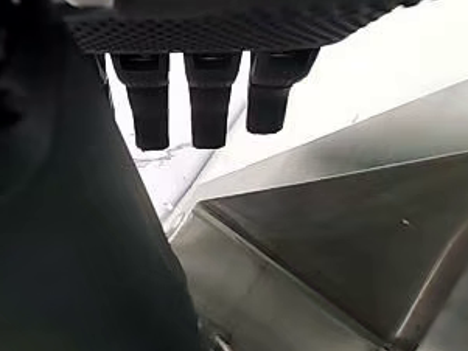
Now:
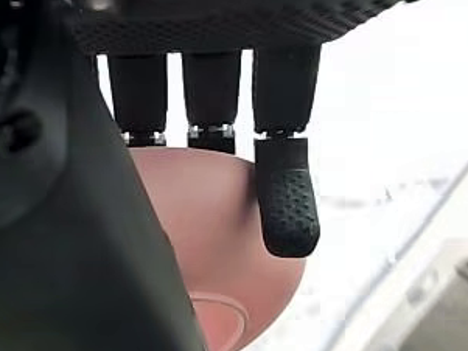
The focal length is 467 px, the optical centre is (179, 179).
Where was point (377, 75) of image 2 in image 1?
hidden
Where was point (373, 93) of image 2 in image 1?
hidden
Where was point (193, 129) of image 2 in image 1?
on the gripper
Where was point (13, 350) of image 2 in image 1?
on the gripper
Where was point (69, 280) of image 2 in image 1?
on the gripper
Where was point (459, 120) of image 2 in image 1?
hidden
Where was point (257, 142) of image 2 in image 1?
moved
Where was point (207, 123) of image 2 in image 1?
on the gripper
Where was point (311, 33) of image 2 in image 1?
on the gripper
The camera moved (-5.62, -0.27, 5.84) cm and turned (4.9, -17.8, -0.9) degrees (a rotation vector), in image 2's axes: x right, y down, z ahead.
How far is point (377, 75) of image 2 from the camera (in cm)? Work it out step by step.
Match in image 1: hidden, so can't triangulate
Depth ≈ 45.5 cm
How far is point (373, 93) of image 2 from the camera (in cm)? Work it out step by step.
Match in image 1: hidden, so can't triangulate
Depth ≈ 45.3 cm
